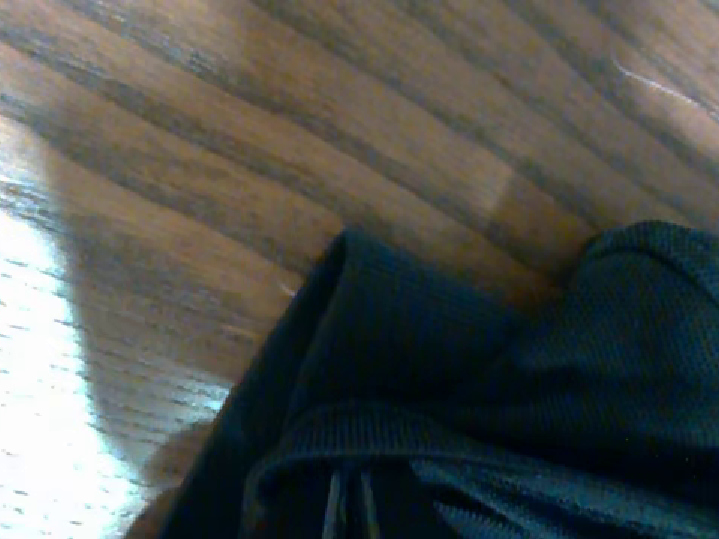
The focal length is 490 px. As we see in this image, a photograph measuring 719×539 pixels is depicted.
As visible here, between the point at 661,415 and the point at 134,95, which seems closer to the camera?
the point at 134,95

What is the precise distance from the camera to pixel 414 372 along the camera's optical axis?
0.092 meters

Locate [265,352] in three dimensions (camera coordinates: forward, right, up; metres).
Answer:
(0.088, -0.017, -0.015)

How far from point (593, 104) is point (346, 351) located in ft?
0.205

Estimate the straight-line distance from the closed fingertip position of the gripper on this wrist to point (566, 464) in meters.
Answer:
0.046

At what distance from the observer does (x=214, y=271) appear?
8.2 cm

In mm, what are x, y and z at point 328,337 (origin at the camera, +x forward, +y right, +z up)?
(87, -6, -12)

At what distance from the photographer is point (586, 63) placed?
85 mm

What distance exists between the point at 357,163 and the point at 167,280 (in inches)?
1.48

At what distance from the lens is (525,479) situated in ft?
0.295

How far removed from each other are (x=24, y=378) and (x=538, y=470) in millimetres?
93

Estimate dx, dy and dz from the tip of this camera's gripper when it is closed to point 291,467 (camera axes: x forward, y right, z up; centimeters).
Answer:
(-2.2, -0.6, 0.4)

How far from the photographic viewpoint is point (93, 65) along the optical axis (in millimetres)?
68

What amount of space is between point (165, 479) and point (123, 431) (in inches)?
0.55

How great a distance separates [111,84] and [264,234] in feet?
0.104

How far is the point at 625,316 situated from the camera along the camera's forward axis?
3.76 inches

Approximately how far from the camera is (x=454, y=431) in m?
0.089

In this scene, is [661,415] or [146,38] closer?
[146,38]

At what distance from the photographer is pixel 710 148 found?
0.097m

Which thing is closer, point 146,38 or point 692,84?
point 146,38

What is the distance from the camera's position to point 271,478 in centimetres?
7.1

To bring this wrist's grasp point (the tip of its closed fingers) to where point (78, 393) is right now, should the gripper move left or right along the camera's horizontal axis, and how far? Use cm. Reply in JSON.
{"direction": "left", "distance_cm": 4.5}

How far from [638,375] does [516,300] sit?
0.028 meters

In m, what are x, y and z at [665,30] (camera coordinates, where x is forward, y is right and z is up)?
(0.086, 0.053, 0.042)
